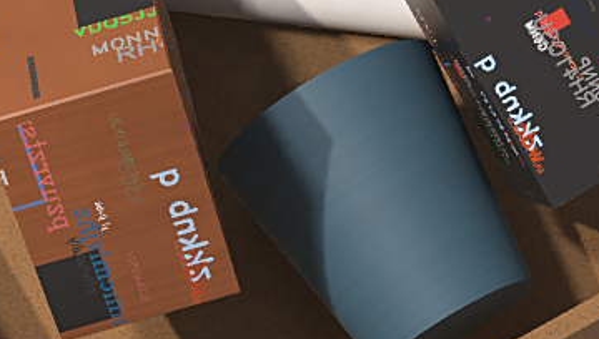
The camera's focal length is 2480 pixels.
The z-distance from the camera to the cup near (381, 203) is 868 millimeters.
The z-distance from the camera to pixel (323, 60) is 973 millimeters.
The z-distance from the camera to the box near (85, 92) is 777 millimeters.
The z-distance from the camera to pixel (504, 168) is 909 millimeters.
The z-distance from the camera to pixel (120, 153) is 792 millimeters.
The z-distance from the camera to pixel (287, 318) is 938 millimeters.
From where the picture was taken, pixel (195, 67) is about 968 millimeters away.
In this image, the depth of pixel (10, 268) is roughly 936 millimeters.
